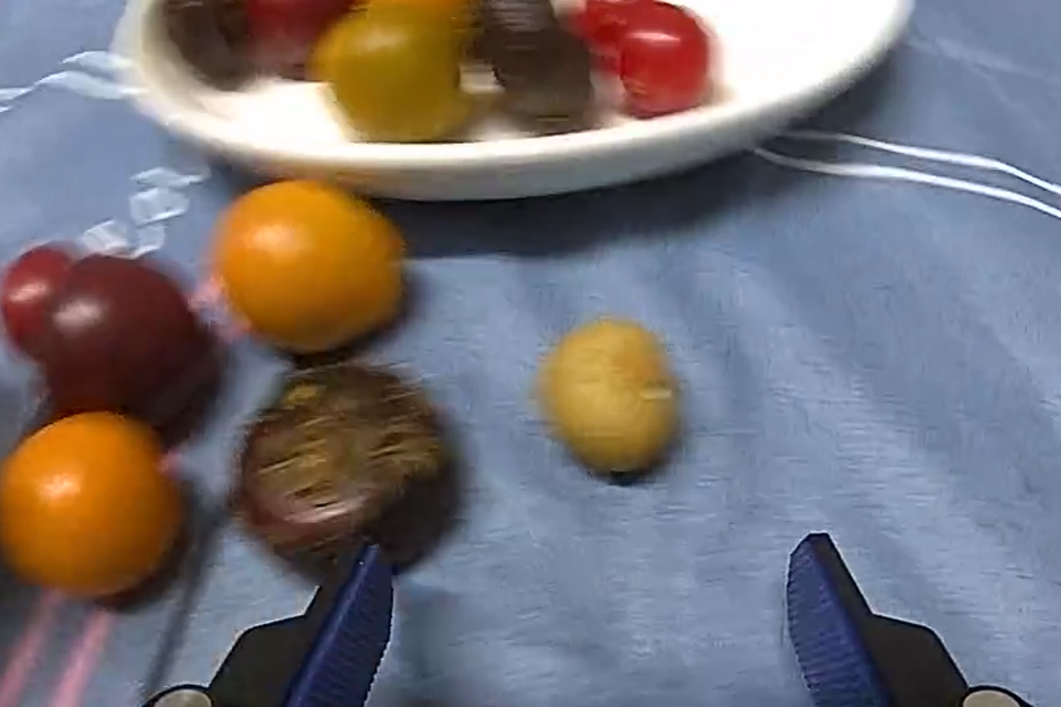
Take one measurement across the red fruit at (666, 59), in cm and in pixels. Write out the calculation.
True size ≈ 2.4 cm
Opposite edges: (618, 59), (711, 59)
Apparent size = 711 - 618 = 93 px
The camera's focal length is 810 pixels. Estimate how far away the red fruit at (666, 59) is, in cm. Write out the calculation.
Depth = focal length × true size / apparent size = 810 × 2.4 / 93 = 20.9 cm
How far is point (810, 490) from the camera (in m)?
0.15
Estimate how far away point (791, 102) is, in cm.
17.4
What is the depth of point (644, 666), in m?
0.13
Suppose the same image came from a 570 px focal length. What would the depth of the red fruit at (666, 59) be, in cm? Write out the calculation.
Depth = focal length × true size / apparent size = 570 × 2.4 / 93 = 14.7 cm
